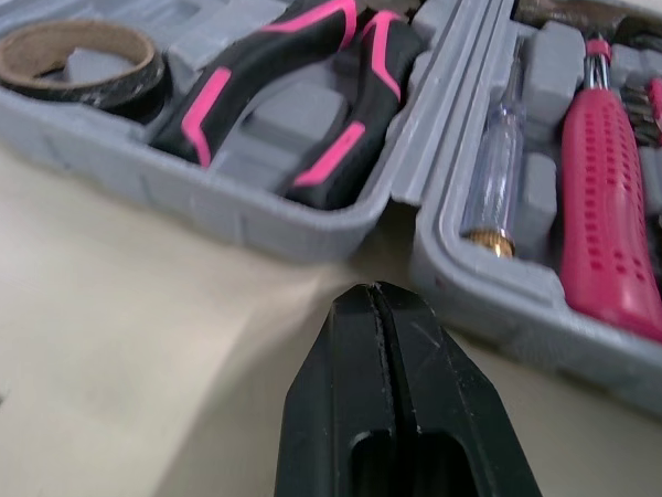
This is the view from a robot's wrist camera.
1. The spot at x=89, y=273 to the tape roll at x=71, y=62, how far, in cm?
About 6.6 cm
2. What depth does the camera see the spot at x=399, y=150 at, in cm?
About 10.7 cm
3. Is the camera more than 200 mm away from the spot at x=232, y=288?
No
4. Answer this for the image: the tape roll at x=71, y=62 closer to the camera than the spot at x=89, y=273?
No
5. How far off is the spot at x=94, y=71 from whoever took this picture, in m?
About 0.122 m
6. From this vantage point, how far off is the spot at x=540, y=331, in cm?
About 8.6 cm
